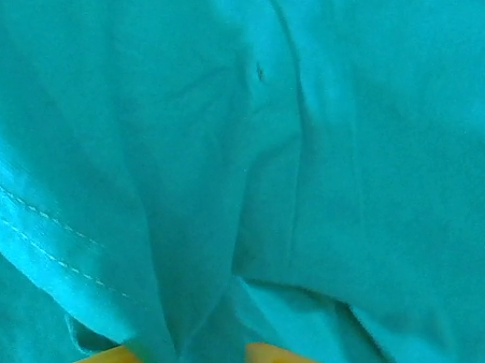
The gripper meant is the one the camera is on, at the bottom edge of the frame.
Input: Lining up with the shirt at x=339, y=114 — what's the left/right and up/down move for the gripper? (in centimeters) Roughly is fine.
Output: Pointing the fingers straight at the shirt at x=339, y=114 calls for a shift of 4 cm right and 4 cm up.
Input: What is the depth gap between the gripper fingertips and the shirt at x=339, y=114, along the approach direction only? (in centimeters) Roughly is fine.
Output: The approach depth from the fingertips to the shirt at x=339, y=114 is about 6 cm.
